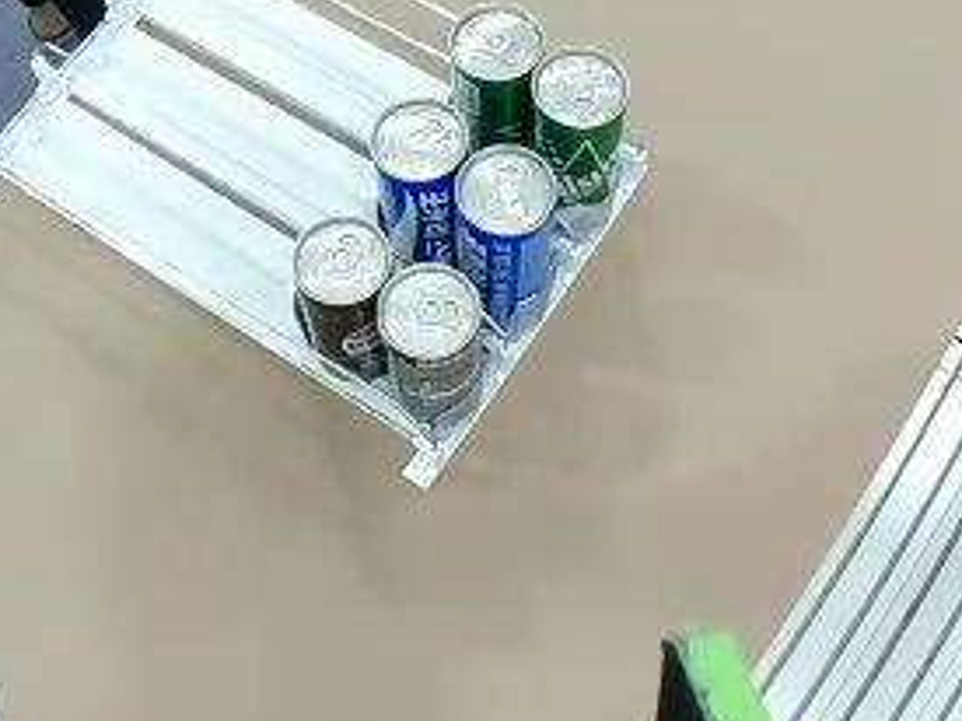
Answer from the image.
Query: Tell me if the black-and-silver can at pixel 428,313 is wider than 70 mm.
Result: Nope
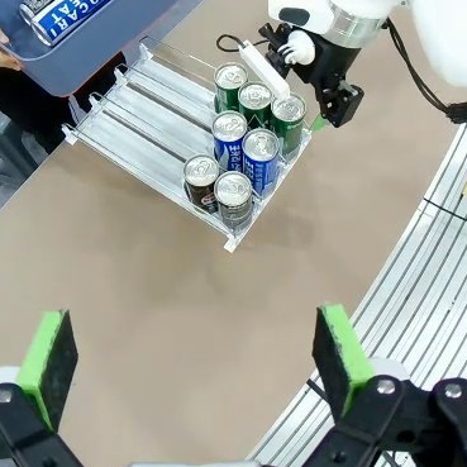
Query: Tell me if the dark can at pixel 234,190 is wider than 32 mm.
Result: Yep
